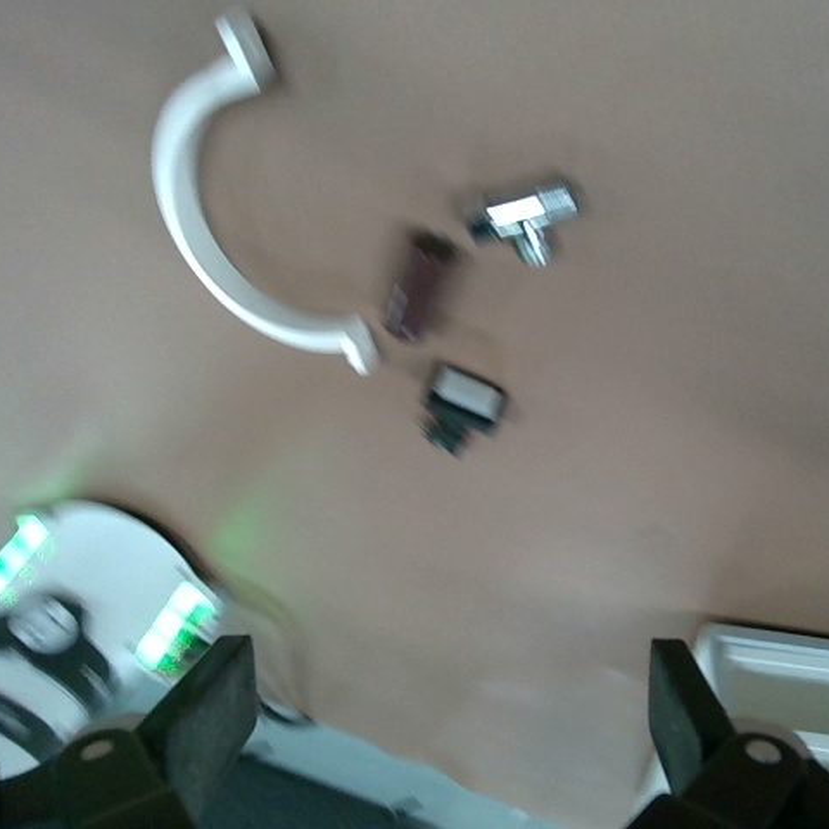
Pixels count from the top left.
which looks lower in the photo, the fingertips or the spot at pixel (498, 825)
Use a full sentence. The spot at pixel (498, 825) is lower in the photo.
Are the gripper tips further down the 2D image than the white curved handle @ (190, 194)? Yes.
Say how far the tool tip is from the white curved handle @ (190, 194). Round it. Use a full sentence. The white curved handle @ (190, 194) lies roughly 35 cm from the fingertips.
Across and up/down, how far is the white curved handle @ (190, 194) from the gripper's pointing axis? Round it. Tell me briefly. The gripper should go 17 cm left and 18 cm up.
